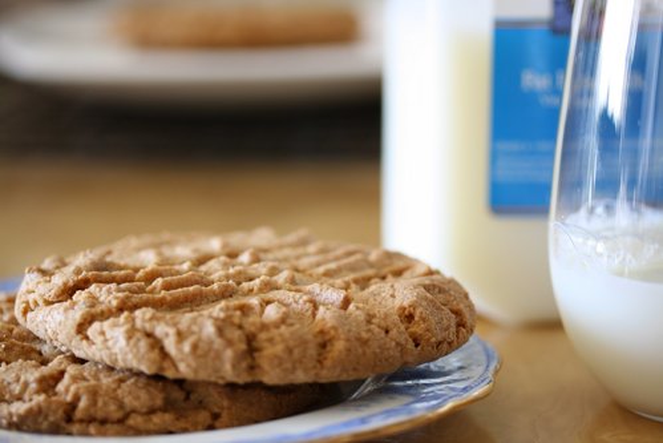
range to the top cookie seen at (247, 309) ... 30.7 cm
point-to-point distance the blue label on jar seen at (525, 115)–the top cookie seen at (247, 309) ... 13.3 cm
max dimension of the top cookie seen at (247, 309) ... 8.9 cm
